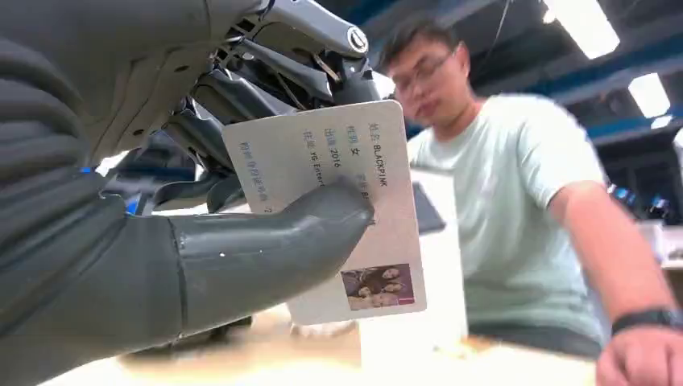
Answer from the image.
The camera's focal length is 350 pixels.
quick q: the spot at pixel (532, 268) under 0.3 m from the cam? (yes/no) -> No.
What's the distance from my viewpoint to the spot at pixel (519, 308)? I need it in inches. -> Roughly 28.0 in.
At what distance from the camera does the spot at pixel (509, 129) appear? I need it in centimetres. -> Roughly 69.4 cm.
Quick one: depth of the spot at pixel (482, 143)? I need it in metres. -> Roughly 0.725 m.
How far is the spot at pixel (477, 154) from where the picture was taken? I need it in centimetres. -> Roughly 73.1 cm.
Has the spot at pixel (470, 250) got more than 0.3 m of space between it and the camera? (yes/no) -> Yes.
